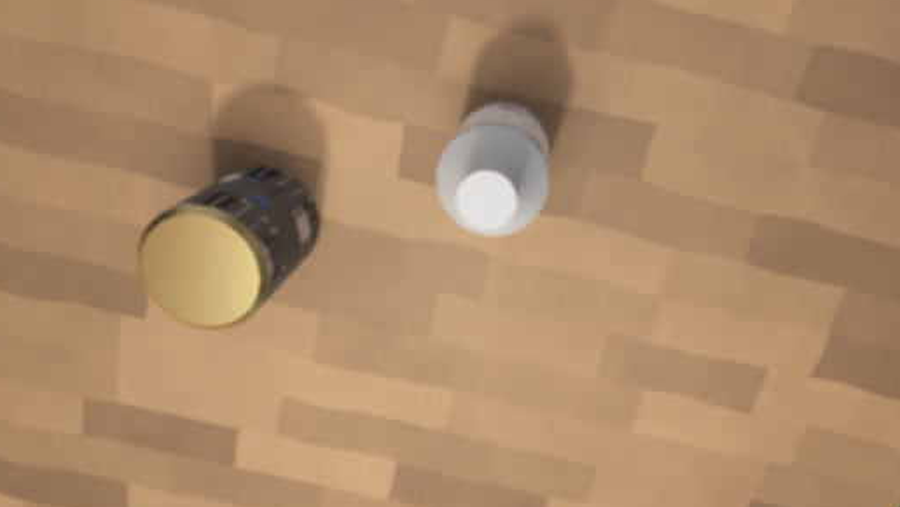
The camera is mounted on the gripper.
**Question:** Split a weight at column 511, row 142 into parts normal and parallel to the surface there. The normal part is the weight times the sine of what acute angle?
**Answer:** around 34 degrees

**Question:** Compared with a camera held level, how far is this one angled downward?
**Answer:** around 70 degrees

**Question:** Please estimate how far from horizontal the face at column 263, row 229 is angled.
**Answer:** around 90 degrees

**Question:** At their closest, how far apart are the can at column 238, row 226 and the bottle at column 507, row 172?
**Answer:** around 0.10 metres

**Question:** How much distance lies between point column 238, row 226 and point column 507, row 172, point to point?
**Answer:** around 0.15 metres

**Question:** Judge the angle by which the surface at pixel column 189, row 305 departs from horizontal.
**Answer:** around 0 degrees

